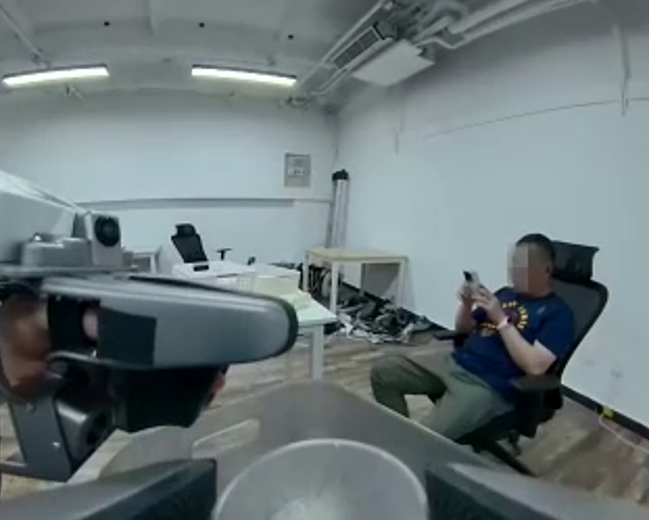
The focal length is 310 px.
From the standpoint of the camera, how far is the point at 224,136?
458.1cm

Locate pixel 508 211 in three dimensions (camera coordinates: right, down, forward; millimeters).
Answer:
(1518, -436, 2426)

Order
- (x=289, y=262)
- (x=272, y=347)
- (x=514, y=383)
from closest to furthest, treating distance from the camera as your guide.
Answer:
1. (x=272, y=347)
2. (x=514, y=383)
3. (x=289, y=262)

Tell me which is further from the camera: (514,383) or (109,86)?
(109,86)

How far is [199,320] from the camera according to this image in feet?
0.360

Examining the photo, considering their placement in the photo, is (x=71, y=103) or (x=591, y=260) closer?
(x=591, y=260)

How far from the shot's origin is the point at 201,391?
0.144 meters

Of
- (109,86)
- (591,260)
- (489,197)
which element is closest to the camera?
(591,260)

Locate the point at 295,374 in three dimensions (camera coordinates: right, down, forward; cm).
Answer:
(-22.1, 86.0, 224.0)

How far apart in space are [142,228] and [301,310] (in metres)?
3.943

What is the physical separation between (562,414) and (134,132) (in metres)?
5.704

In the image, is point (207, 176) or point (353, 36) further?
point (207, 176)

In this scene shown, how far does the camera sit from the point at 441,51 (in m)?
3.028

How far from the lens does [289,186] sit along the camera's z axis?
5107 millimetres

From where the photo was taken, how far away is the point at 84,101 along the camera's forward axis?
3.707 meters

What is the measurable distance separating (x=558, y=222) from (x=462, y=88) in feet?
5.403

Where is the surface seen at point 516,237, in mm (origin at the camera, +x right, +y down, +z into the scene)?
(1558, -226, 2354)

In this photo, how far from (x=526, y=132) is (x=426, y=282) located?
1.781m

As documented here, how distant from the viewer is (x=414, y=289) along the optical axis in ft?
11.643

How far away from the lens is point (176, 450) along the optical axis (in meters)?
0.229

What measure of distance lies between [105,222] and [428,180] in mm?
3512

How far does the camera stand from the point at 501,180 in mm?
2476

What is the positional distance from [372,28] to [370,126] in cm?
177.3
